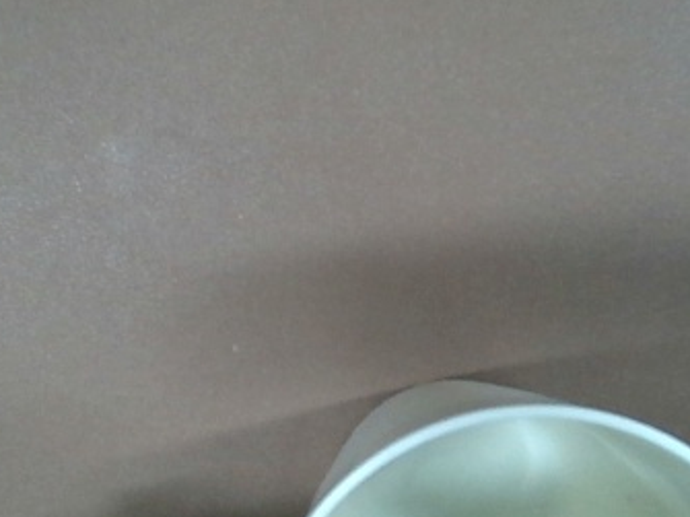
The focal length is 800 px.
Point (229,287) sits 0.190 m from the camera.
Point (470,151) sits 0.190 m from the camera.
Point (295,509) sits 0.190 m from the camera.
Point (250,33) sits 0.189 m from the camera.
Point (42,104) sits 0.189 m from the camera.
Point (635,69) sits 0.191 m from the camera.
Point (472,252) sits 0.190 m from the camera.
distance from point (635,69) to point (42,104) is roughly 0.140 m
